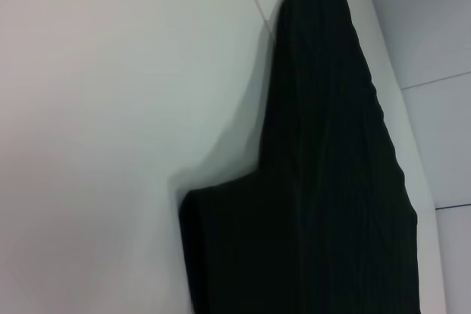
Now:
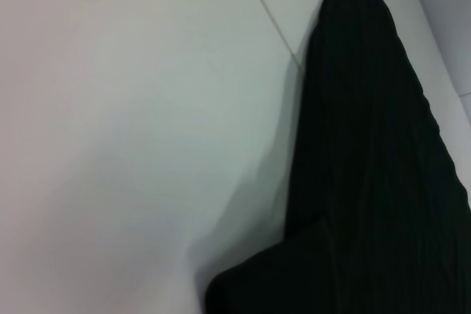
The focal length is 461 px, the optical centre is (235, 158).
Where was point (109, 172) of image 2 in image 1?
[115, 92]
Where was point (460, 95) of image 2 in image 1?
[401, 89]
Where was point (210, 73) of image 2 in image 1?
[197, 22]
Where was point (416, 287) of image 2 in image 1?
[359, 247]
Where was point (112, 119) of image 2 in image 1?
[117, 45]
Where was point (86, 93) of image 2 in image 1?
[96, 17]
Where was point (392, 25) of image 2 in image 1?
[348, 12]
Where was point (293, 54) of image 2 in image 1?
[265, 20]
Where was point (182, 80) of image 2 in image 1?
[174, 23]
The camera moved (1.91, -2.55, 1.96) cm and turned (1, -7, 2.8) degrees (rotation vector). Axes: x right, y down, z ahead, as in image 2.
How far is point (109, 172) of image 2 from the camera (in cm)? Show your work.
Same point in image 1: (115, 92)
Lens distortion: small
With the camera's turn undone = (115, 92) rotated by (-1, 7, -2.8) degrees = (171, 106)
Disparity in y = 106 - 172 = -66 px
Pixels from centre = 106 - 158 = -52 px
Depth = (focal length * move down - pixels from centre * move ahead) / disparity = (461 * (-2.55) - (-52) * 1.96) / (-66) = (-1175.55 - (-101.92)) / (-66) = -1073.63 / (-66) = 16.3 cm
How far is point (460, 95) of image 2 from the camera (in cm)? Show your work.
Same point in image 1: (401, 89)
Lens distortion: small
With the camera's turn undone = (401, 89) rotated by (-1, 7, -2.8) degrees = (464, 84)
Disparity in y = 84 - 95 = -11 px
Pixels from centre = 84 - 158 = -74 px
Depth = (focal length * move down - pixels from centre * move ahead) / disparity = (461 * (-2.55) - (-74) * 1.96) / (-11) = (-1175.55 - (-145.04)) / (-11) = -1030.51 / (-11) = 93.7 cm
